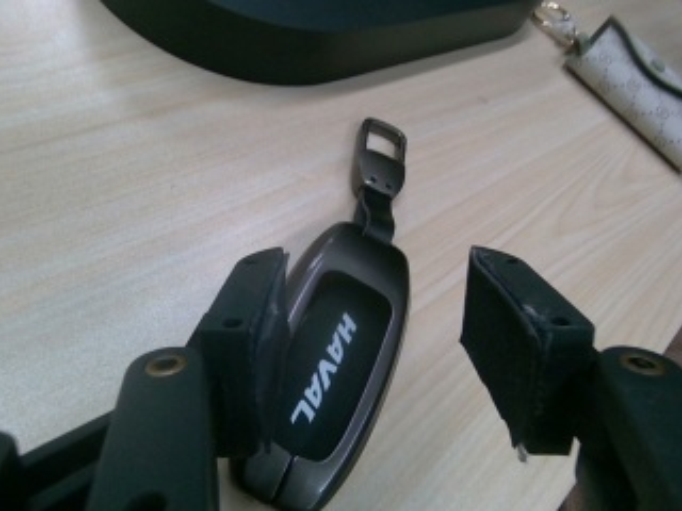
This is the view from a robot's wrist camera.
Estimate the camera's range to the car key fob at pixel (339, 369).
=> roughly 5 inches
Distance between the car key fob at pixel (339, 369) and pixel (329, 30) please
=> roughly 5 inches
Which is closest to the camera between pixel (222, 367) and pixel (659, 228)?
=> pixel (222, 367)
Less than 1 inch between the lens and pixel (591, 386)? Write 1 for yes and 0 for no.
=> 0
